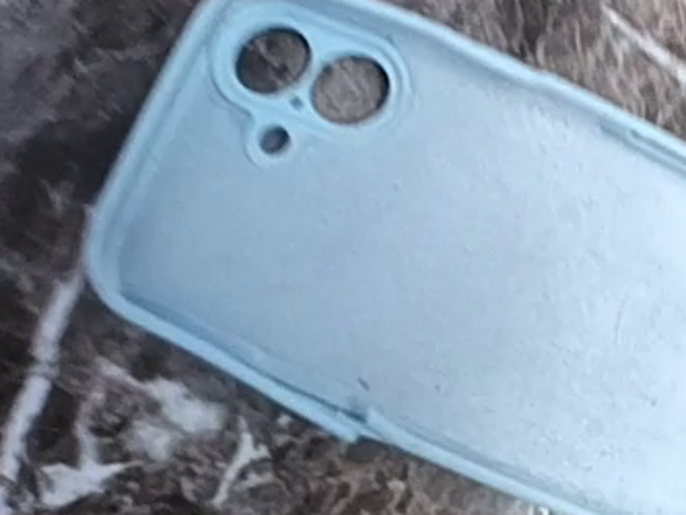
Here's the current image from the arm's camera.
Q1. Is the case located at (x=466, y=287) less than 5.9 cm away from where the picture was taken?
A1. No.

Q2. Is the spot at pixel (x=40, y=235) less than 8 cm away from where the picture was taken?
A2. No.

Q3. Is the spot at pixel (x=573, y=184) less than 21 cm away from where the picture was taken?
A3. Yes.

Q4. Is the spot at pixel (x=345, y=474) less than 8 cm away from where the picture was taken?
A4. No.

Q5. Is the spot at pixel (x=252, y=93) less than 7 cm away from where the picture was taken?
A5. No.

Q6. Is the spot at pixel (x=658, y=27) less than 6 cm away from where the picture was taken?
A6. No.

